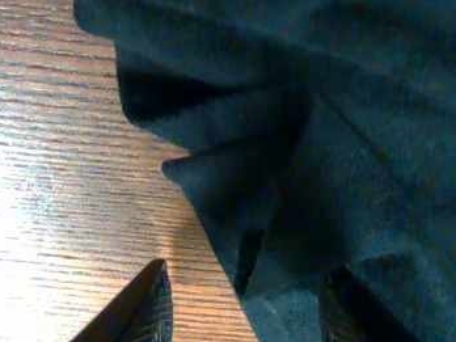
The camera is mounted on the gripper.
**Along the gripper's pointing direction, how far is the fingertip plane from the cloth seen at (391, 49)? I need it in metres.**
0.009 m

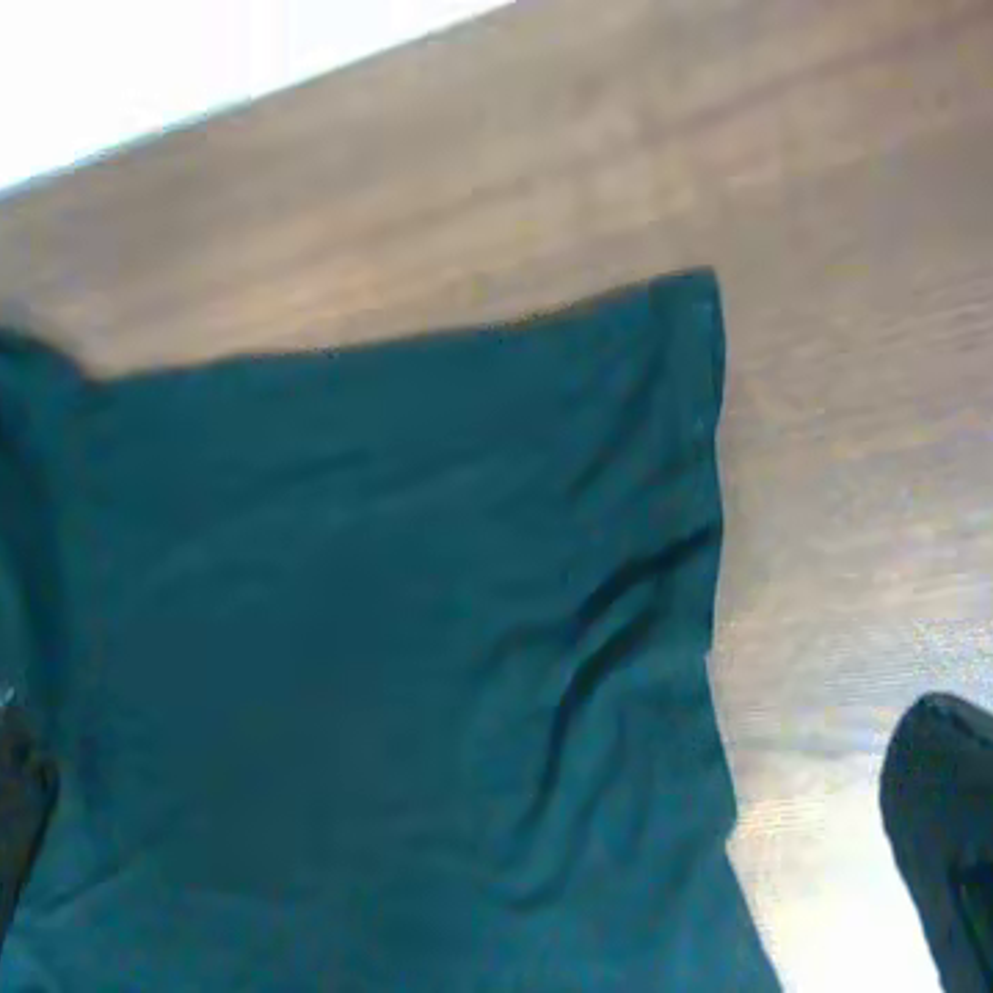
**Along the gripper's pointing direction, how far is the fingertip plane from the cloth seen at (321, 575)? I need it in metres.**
0.354 m

